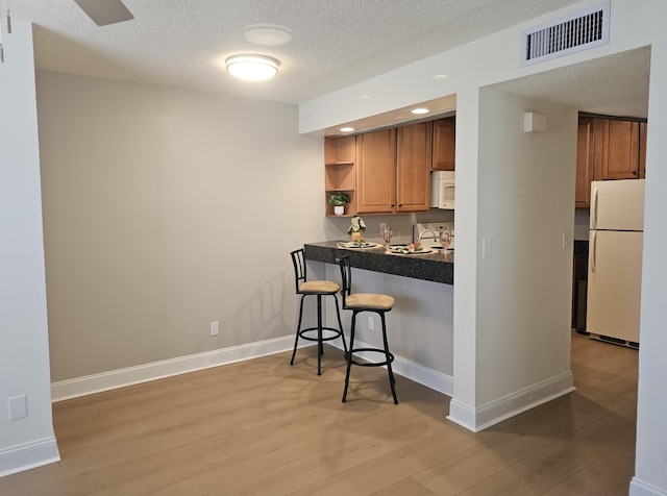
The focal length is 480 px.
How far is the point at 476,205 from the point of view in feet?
9.59

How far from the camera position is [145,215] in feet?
12.7

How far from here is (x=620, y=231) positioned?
466 centimetres

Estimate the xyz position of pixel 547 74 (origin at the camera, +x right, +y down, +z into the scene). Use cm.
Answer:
(115, -93, 258)

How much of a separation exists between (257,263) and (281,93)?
5.08 ft

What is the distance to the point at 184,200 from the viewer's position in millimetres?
4074

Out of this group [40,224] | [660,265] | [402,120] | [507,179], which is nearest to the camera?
[660,265]

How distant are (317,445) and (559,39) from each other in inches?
102

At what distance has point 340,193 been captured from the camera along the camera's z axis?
4973mm

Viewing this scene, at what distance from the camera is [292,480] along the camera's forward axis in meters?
2.51

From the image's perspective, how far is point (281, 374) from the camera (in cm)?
405

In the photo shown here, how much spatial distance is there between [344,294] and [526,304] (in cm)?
128

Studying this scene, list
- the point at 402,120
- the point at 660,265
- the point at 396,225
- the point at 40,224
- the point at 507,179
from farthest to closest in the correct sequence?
the point at 396,225 > the point at 402,120 > the point at 507,179 > the point at 40,224 > the point at 660,265

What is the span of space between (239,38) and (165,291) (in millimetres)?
2175

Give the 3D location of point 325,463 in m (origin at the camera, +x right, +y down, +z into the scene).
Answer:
(-0.04, 1.20, 2.67)

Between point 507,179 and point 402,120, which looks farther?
point 402,120

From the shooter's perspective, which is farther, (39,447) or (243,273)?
(243,273)

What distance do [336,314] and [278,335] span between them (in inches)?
24.6

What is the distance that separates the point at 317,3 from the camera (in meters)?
2.33

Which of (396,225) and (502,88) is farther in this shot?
(396,225)

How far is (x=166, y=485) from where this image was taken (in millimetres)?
2494

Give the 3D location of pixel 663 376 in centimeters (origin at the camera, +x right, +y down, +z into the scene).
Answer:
(145, 57, 211)

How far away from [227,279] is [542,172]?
2731mm
